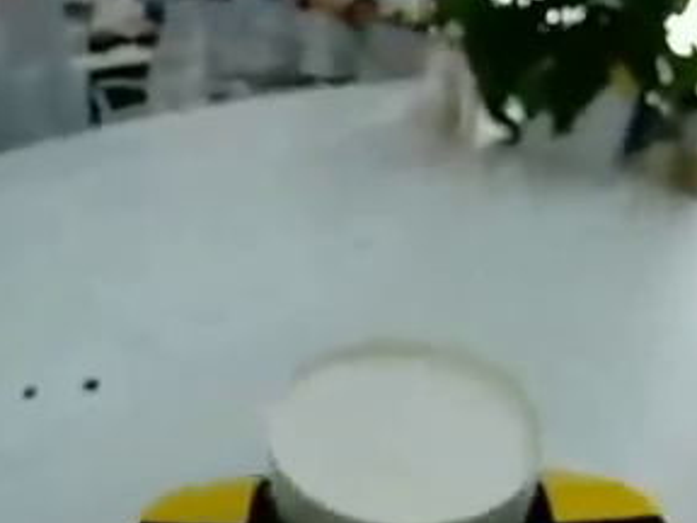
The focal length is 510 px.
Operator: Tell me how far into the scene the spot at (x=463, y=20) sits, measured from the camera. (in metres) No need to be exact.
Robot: 0.53 m
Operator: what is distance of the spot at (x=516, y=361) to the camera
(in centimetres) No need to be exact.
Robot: 25 cm
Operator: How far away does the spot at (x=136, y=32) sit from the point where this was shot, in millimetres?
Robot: 3277 mm
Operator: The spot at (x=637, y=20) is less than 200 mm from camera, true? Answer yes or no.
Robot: no
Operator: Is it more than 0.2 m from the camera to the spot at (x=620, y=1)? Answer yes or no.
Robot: yes
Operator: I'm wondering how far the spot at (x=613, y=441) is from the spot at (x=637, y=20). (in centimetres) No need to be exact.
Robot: 45 cm
